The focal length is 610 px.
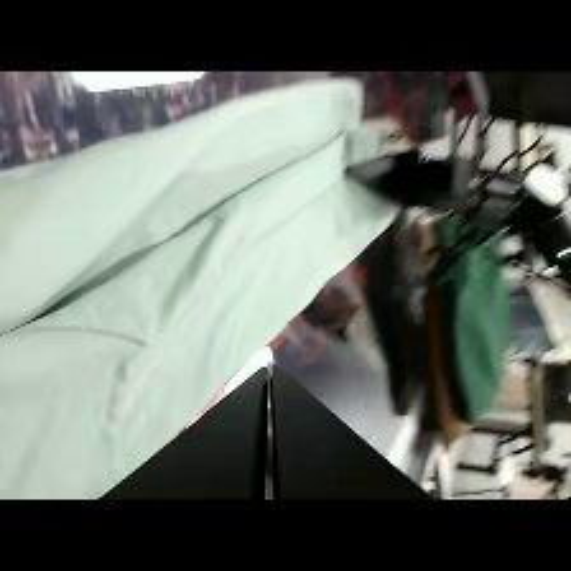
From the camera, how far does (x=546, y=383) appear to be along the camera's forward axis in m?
2.840

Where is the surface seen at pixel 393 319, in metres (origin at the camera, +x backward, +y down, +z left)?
(-0.755, 0.031, -0.158)

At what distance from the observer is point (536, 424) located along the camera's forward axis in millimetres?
2687

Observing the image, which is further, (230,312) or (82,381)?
(230,312)

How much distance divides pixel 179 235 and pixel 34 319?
10.7cm

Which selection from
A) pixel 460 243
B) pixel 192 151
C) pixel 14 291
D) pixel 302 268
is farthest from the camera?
pixel 460 243

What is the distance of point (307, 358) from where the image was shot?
52.2 cm

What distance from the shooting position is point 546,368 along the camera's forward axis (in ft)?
9.287

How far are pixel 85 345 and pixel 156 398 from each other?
2.56 inches

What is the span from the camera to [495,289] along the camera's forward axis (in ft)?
2.954

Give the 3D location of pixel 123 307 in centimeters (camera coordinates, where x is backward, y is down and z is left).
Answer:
(-29.7, 0.6, 6.9)

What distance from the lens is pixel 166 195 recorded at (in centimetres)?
33.2

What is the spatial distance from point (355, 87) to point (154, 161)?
34.1 cm

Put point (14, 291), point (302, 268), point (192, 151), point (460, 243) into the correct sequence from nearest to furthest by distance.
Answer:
point (14, 291) < point (192, 151) < point (302, 268) < point (460, 243)

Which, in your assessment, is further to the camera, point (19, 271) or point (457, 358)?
point (457, 358)

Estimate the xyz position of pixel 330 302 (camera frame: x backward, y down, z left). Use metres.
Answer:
(-0.567, 0.007, -0.059)

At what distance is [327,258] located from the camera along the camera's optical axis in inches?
20.96

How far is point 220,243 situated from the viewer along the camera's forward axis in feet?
1.187

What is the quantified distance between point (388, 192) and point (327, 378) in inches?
8.43

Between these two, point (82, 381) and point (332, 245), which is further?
point (332, 245)

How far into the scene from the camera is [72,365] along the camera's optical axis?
27.4cm

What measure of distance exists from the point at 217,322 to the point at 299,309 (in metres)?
0.125

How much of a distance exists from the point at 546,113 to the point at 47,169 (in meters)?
1.018
